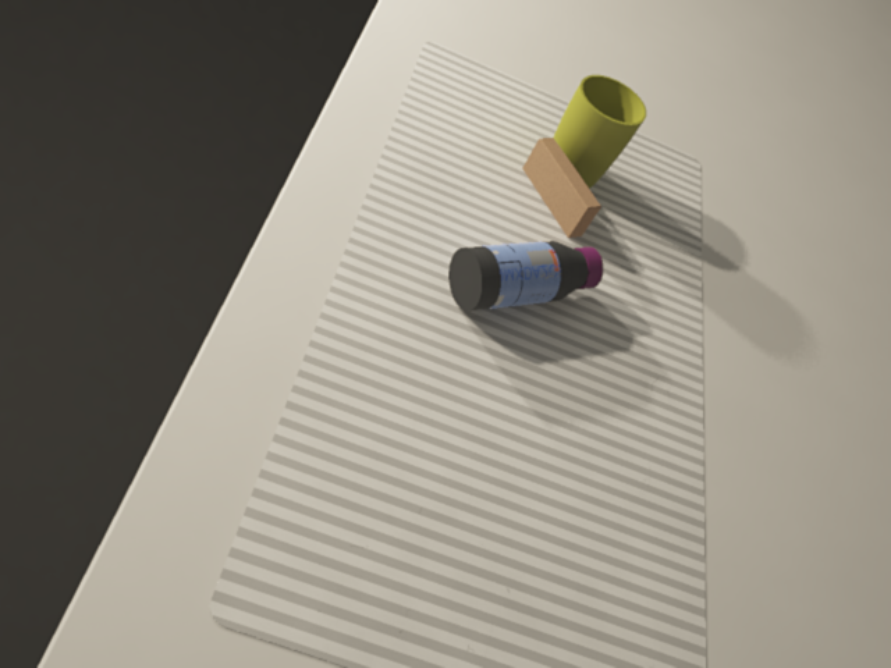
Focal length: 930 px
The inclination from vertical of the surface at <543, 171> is 0 degrees.
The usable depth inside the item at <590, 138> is 6.9 cm.
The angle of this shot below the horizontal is 47 degrees.
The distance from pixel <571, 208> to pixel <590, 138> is 5.7 cm.
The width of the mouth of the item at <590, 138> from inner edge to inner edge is 5.3 cm.
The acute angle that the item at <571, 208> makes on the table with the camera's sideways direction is 63 degrees.
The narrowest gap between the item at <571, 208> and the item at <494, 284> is 3.5 cm.
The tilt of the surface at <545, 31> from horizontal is 0 degrees.
